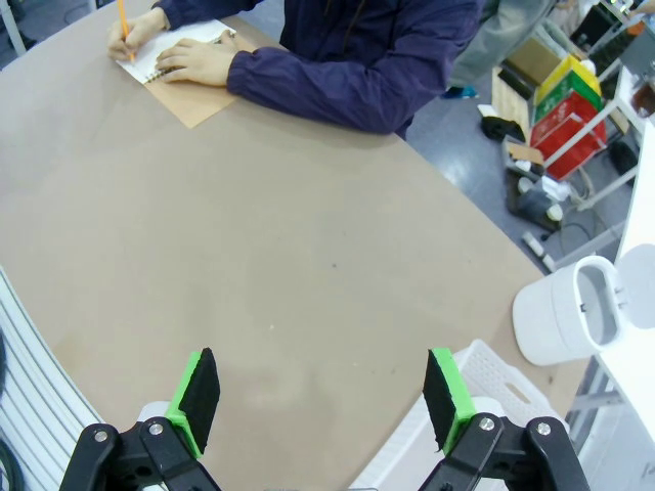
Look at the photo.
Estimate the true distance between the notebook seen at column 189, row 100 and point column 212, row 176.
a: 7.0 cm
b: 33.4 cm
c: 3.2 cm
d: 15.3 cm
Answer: d
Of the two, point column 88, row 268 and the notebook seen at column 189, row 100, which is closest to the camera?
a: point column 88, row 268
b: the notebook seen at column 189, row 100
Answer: a
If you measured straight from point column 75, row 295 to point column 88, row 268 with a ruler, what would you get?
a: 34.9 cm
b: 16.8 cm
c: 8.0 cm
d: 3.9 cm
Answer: d
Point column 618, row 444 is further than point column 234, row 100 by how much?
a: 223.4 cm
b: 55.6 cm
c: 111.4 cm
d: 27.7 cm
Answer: b
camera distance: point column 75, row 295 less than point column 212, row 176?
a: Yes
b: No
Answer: a
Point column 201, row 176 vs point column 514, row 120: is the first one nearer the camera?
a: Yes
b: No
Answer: a
